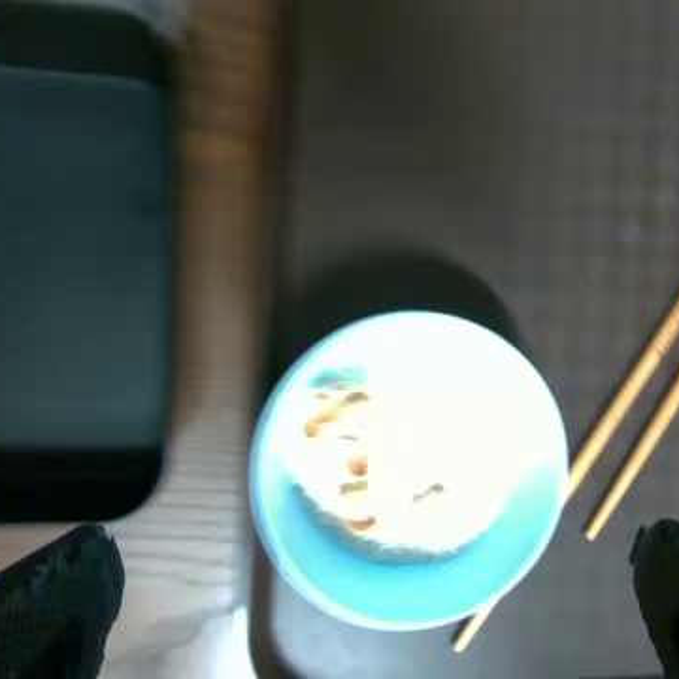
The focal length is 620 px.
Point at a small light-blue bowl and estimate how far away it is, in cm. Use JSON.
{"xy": [381, 595], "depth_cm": 24.7}
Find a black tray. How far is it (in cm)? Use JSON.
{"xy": [532, 142], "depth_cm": 28.6}
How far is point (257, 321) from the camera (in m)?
0.267
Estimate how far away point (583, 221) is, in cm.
29.1
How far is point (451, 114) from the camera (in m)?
0.279
